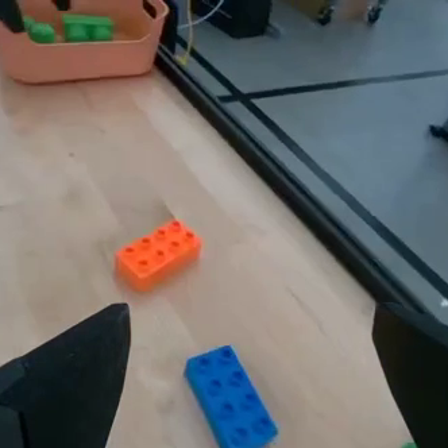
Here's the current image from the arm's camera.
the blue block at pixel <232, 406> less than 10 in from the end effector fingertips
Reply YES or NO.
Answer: YES
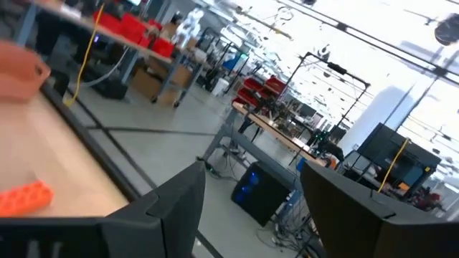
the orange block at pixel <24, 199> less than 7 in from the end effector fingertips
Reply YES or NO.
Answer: NO
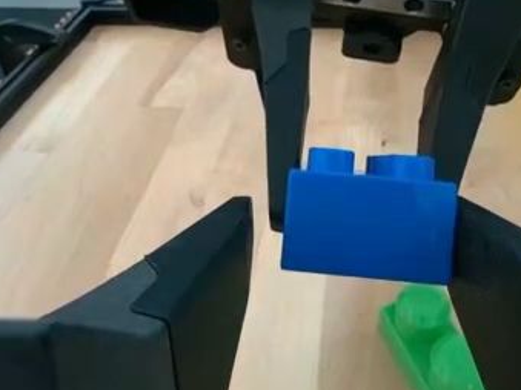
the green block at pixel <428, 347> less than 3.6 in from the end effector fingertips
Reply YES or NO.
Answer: NO
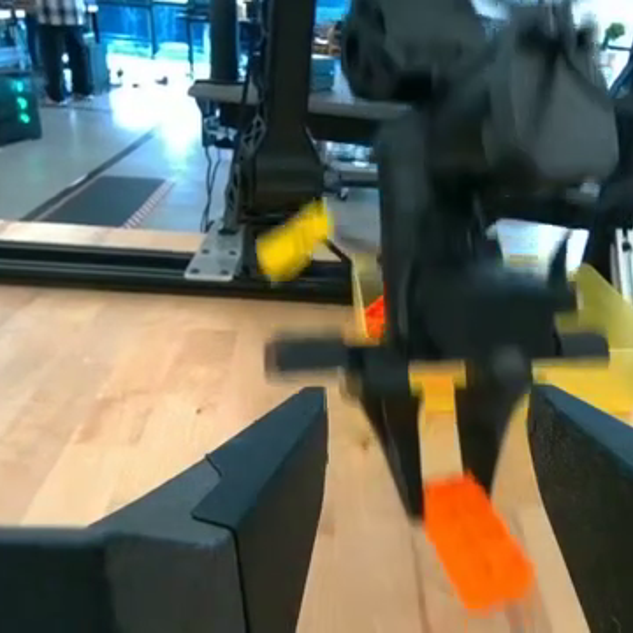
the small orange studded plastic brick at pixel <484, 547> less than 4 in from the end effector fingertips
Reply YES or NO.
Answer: NO
